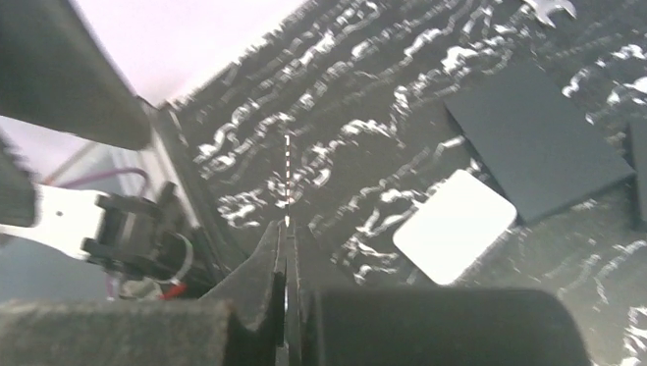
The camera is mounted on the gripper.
Given 82 centimeters, is point (191, 181) nearer the camera than that?
Yes.

Taking point (619, 123) as the reference, how far behind it is point (167, 109) in depth? Round it. Use a full sentence.
Depth-wise, point (167, 109) exceeds point (619, 123) by 25 centimeters.

Report the depth value at point (249, 297). Round it. Use a full sentence.
Point (249, 297) appears at a camera distance of 8 centimeters.

Find the depth of point (128, 270). Round it. Use a full sentence.
Point (128, 270) lies at roughly 43 centimeters from the camera.

